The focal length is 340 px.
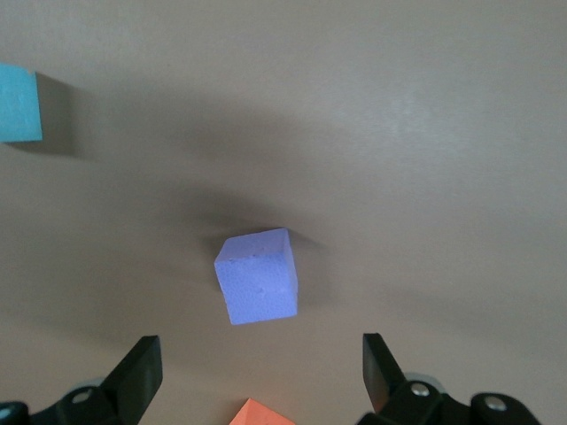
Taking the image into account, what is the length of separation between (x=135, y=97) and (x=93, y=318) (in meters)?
0.235

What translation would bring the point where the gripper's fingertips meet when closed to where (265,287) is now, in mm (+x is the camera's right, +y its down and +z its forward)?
(-5, -2, 104)

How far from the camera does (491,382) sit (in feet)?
1.151

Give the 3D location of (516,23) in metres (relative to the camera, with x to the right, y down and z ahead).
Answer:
(0.179, -0.148, 0.264)

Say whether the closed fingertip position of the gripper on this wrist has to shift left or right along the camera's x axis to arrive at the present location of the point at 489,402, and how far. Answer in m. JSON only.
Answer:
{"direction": "right", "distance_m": 0.069}

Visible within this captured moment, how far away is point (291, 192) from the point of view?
312 millimetres

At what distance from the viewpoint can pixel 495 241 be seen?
12.23 inches

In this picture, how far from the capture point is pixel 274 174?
309 mm

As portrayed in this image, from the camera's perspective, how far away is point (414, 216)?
12.20 inches

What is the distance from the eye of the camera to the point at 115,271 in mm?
347

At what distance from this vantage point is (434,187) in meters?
0.301

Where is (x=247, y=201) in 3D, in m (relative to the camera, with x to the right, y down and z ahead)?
(-0.035, -0.012, 0.317)

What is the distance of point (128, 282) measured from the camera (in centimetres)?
34.9

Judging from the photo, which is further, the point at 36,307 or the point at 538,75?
the point at 36,307

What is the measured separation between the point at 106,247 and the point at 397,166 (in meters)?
0.289

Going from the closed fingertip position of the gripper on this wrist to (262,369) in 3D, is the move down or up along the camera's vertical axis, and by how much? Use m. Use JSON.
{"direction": "down", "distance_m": 0.107}

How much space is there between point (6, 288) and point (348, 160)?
0.378 m

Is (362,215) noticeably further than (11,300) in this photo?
No

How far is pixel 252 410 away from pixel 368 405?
4.97 inches

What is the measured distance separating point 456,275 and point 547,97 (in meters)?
0.168

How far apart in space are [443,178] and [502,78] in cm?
9.0

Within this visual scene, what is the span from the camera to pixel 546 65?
0.885 ft

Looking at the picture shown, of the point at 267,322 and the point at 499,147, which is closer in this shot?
the point at 499,147

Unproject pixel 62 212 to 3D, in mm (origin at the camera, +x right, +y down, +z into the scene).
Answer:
(-219, -1, 334)

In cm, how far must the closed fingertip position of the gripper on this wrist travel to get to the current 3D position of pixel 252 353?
21.8
